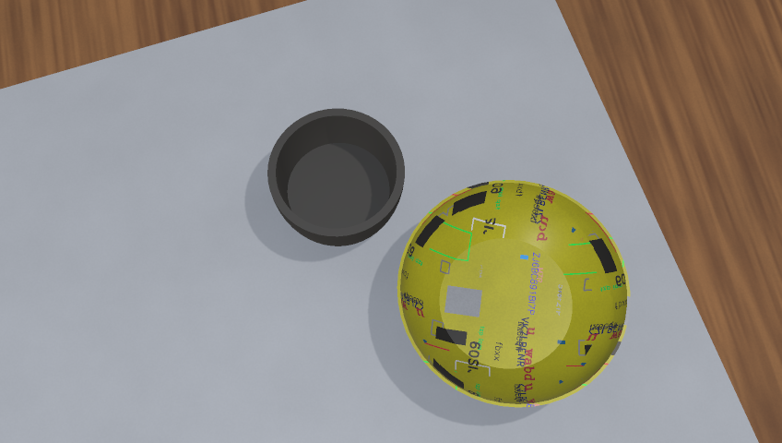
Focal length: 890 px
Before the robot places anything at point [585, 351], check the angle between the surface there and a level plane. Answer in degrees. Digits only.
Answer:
48
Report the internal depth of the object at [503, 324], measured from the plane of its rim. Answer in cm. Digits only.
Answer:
2.3
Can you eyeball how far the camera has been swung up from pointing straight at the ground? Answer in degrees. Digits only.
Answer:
18
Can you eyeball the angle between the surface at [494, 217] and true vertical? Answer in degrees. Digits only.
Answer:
44
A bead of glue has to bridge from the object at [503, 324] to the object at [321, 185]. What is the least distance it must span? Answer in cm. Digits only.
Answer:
1.3
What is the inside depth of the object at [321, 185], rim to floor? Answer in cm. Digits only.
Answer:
2.3
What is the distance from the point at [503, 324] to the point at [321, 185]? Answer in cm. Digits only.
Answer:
10.0
